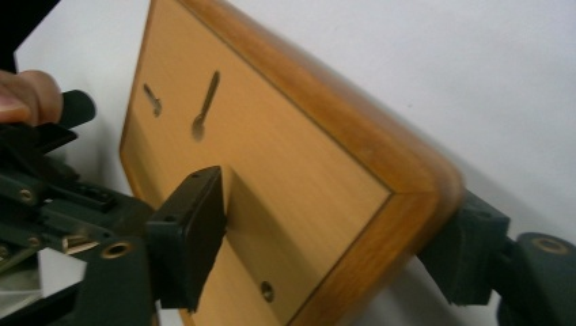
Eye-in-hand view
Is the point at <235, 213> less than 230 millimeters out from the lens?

Yes.

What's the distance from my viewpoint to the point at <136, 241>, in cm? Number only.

6.5

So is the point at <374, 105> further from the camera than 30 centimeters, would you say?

No.

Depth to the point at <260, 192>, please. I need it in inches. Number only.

4.2

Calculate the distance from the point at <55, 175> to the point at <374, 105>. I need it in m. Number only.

0.151

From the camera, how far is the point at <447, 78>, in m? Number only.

0.141

